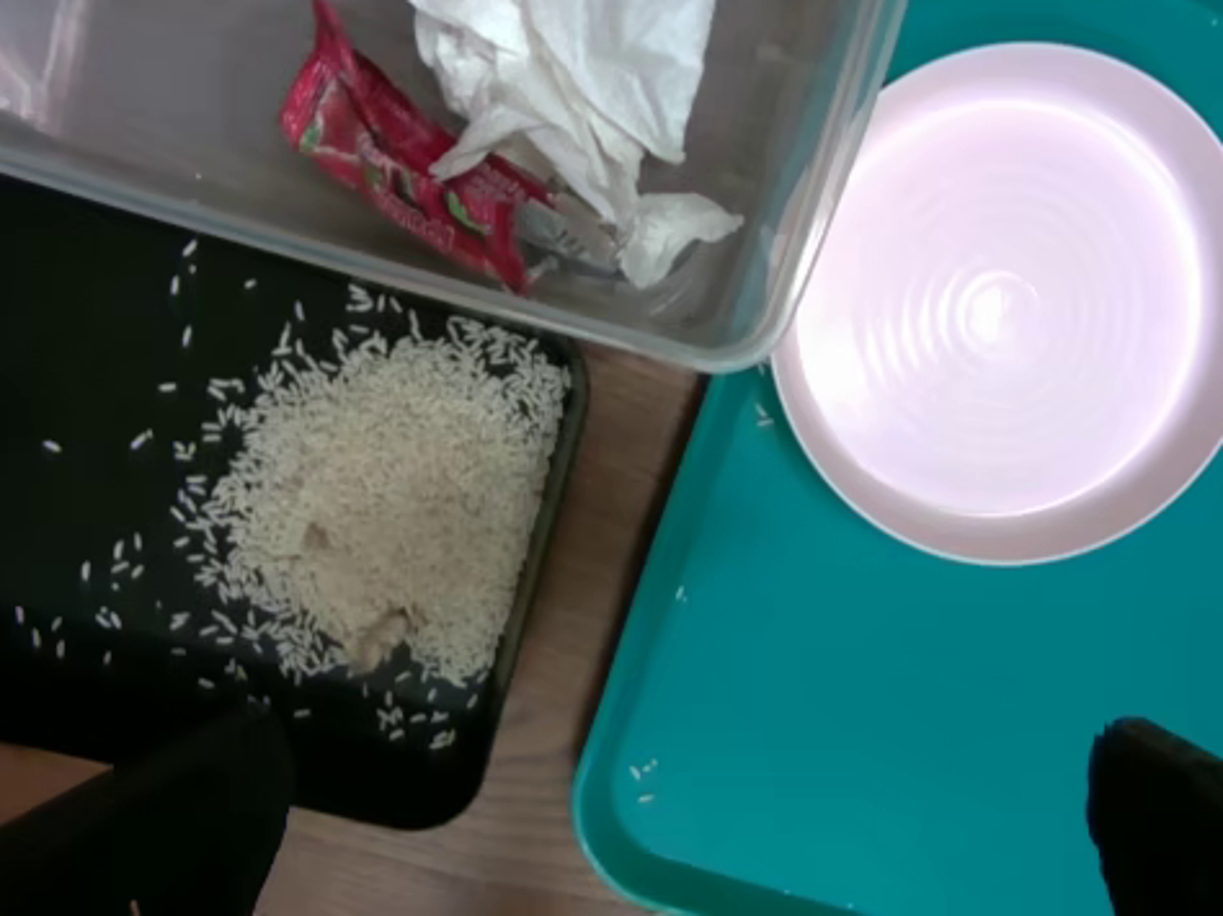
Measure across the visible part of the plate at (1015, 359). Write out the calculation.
Physical span ~ 18.9 cm
Opposite edges: (939, 552), (1134, 69)
Span in the image = sqrt((1134 - 939)**2 + (552 - 69)**2) = 521 px
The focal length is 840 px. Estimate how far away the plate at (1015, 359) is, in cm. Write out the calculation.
Distance from the camera = focal length * physical span / span in the image = 840 * 18.9 / 521 = 30.5 cm
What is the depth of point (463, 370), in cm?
30.8
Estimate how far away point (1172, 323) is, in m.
0.326
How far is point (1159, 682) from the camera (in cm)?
34.8
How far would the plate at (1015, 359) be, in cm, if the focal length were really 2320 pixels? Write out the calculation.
Distance from the camera = focal length * physical span / span in the image = 2320 * 18.9 / 521 = 84.2 cm
